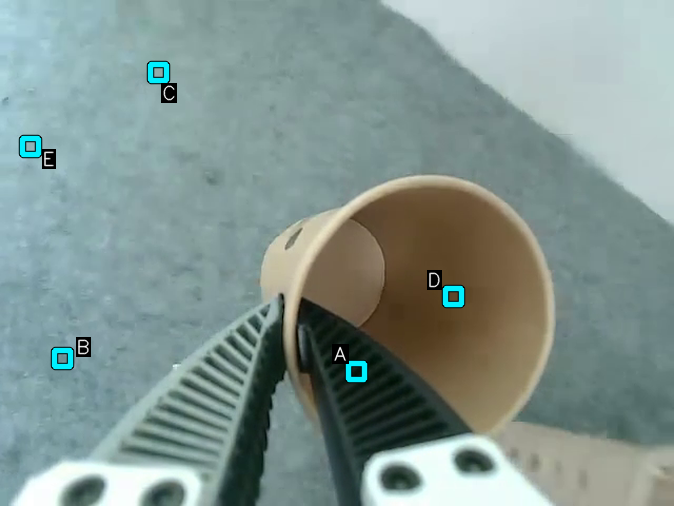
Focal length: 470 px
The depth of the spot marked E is 29.8 cm.
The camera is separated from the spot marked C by 33.1 cm.
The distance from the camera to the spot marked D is 18.3 cm.
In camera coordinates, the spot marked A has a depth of 10.2 cm.
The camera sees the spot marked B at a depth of 27.6 cm.
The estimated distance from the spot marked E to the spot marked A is 29.2 cm.
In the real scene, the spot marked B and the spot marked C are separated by 19.8 cm, point to point.
